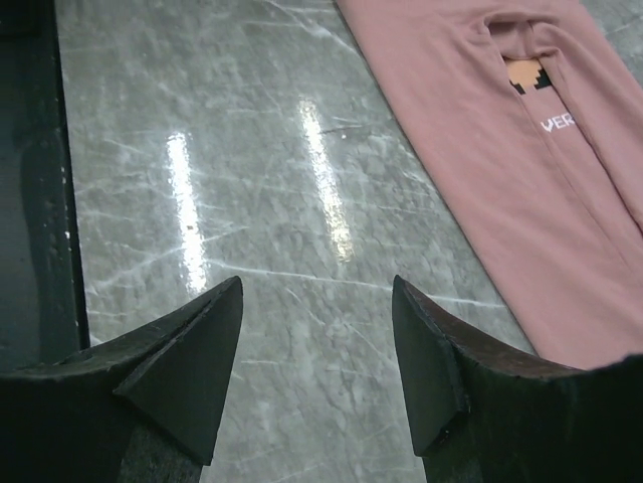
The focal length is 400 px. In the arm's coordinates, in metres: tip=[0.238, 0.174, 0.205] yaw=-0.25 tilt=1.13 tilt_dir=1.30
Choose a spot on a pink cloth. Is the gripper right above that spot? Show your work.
Pink cloth: at (541, 188)
Spot straight below the gripper: (312, 318)
Offset right in the picture ≈ 0.215 m
Offset up in the picture ≈ 0.122 m
Picture right, in the arm's axes = (cos(yaw), sin(yaw)) = (cos(-0.25), sin(-0.25)) = (0.969, -0.247)
Picture up, in the arm's axes = (-sin(yaw), cos(yaw)) = (0.247, 0.969)
Move = offset right * picture right + offset up * picture up = 0.215 * (0.969, -0.247) + 0.122 * (0.247, 0.969) = (0.238, 0.065) m
Goal = tip + move = (0.238, 0.174) + (0.238, 0.065) = (0.476, 0.239) m
Length of the move = sqrt(0.238^2 + 0.065^2) = 0.247 m
Lined up (within 0.02 m)? 0.247 >= 0.02, so no
